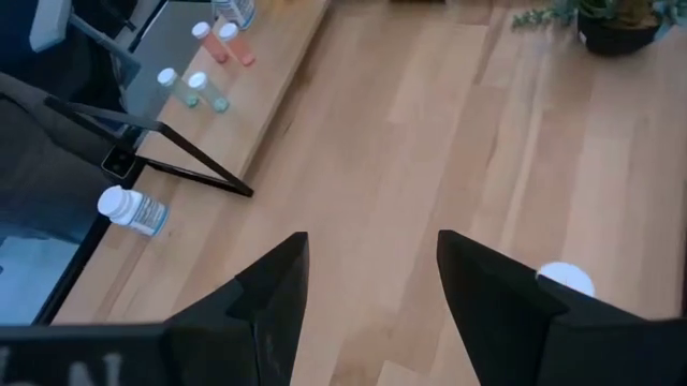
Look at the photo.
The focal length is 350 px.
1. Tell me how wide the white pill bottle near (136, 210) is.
4.7 cm
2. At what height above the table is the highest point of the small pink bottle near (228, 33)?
10.8 cm
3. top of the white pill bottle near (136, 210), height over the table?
8.5 cm
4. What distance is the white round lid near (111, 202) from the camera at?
45.0 cm
